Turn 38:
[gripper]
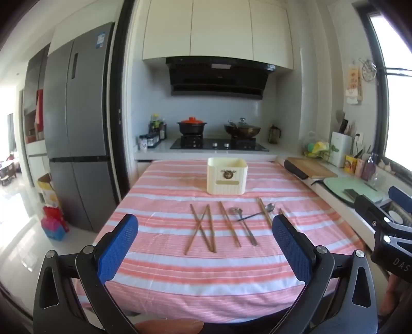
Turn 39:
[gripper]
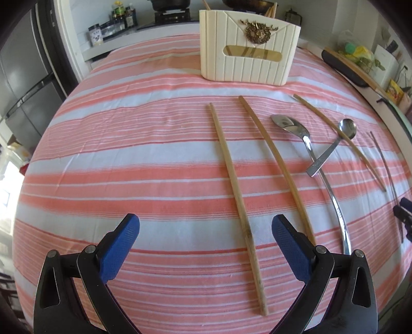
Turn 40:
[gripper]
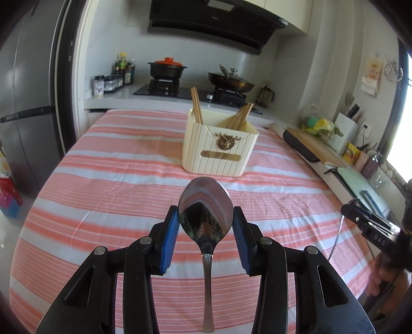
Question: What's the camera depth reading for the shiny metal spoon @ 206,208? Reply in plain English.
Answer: The z-distance from the camera to the shiny metal spoon @ 206,208 is 11.4 centimeters.

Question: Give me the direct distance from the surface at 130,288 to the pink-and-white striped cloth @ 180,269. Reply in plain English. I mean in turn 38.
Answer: The estimated distance from the pink-and-white striped cloth @ 180,269 to the surface at 130,288 is 12.6 centimeters.

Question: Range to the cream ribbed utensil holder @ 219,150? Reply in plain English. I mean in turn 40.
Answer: The distance between the lens and the cream ribbed utensil holder @ 219,150 is 34.8 centimeters.

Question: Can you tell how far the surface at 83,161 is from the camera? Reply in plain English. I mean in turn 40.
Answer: The surface at 83,161 appears at a camera distance of 31.3 centimeters.

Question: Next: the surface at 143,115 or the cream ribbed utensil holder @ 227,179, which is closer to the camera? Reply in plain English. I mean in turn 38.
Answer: Out of the surface at 143,115 and the cream ribbed utensil holder @ 227,179, closest to the camera is the cream ribbed utensil holder @ 227,179.

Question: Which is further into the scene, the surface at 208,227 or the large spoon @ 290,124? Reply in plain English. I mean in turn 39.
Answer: In terms of distance to the camera, between the surface at 208,227 and the large spoon @ 290,124 the larger belongs to the large spoon @ 290,124.

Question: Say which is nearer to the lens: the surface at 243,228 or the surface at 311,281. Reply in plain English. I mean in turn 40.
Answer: From the camera's viewpoint, the closer of the surface at 243,228 and the surface at 311,281 is the surface at 311,281.

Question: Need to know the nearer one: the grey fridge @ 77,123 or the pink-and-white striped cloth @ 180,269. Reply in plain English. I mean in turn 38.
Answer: In the depth comparison of the grey fridge @ 77,123 and the pink-and-white striped cloth @ 180,269, the closer one is the pink-and-white striped cloth.

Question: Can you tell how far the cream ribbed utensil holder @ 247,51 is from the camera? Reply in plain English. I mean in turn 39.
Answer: Along the camera's viewing axis, the cream ribbed utensil holder @ 247,51 is 18.3 centimeters out.

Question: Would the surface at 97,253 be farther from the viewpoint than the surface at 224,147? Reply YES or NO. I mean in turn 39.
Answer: NO.

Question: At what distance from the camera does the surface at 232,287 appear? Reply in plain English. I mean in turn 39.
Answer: The depth of the surface at 232,287 is 9.4 centimeters.

